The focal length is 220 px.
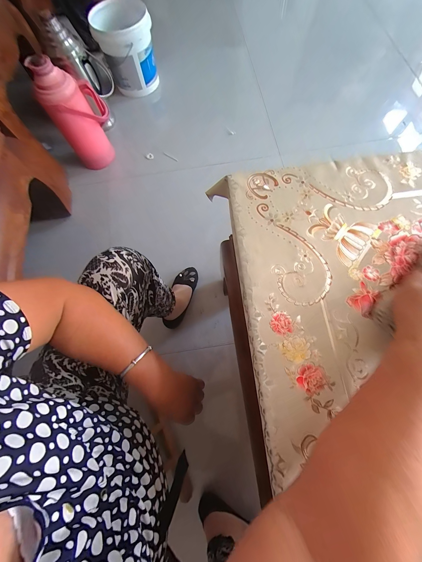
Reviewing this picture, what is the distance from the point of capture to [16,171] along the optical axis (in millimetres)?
669

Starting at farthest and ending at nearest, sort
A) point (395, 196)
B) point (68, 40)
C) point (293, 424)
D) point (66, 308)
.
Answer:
point (68, 40), point (395, 196), point (66, 308), point (293, 424)

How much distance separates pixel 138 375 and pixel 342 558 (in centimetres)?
27.4

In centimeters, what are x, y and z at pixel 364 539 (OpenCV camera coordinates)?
(10.4, 17.6, 15.1)

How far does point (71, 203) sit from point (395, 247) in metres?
1.068

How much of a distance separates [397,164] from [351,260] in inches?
7.51

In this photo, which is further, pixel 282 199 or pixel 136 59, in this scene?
pixel 136 59

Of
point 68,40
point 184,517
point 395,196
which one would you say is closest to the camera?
point 395,196

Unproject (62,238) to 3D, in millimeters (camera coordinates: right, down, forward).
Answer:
(-673, -191, 1007)

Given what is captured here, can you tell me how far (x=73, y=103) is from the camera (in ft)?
2.528

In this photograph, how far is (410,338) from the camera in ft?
0.743

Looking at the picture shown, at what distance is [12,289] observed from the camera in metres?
0.265

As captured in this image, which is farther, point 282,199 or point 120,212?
point 120,212

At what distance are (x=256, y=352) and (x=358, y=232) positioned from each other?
231mm

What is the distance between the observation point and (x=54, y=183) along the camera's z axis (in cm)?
83.2

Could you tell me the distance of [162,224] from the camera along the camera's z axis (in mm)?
1069

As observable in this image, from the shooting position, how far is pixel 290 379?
27.3 cm

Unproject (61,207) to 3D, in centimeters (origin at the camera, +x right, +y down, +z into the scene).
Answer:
(-60.8, -30.0, 90.5)

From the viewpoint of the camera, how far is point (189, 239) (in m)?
1.125

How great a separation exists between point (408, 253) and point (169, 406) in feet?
1.393

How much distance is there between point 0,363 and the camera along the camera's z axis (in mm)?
240

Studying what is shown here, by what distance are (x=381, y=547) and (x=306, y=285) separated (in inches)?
9.30
